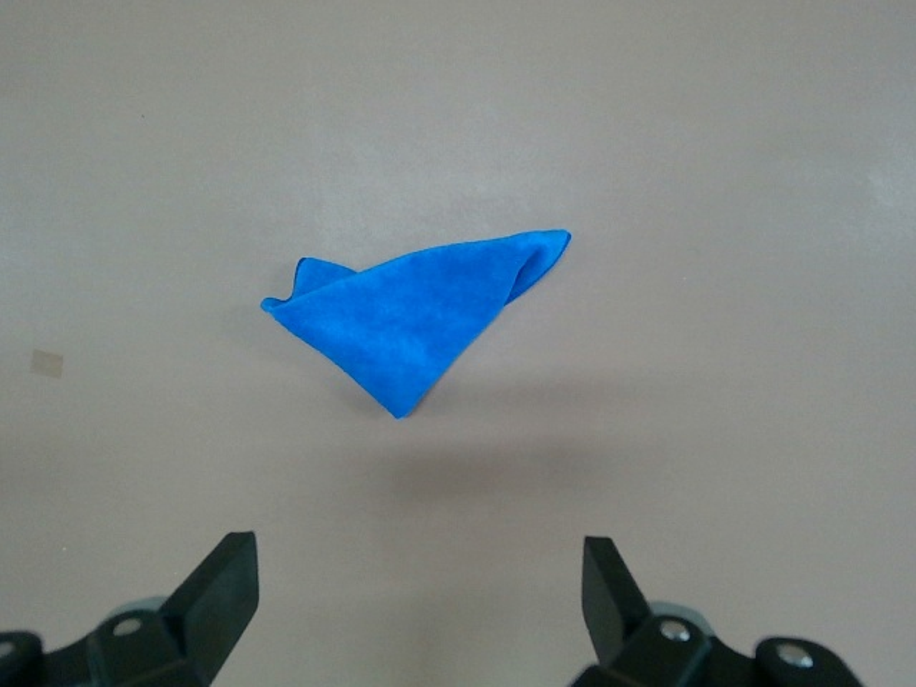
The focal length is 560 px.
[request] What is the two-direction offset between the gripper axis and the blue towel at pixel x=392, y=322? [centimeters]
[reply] 5.0 centimeters left, 4.0 centimeters up
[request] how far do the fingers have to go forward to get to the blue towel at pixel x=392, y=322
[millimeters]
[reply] 364 millimeters
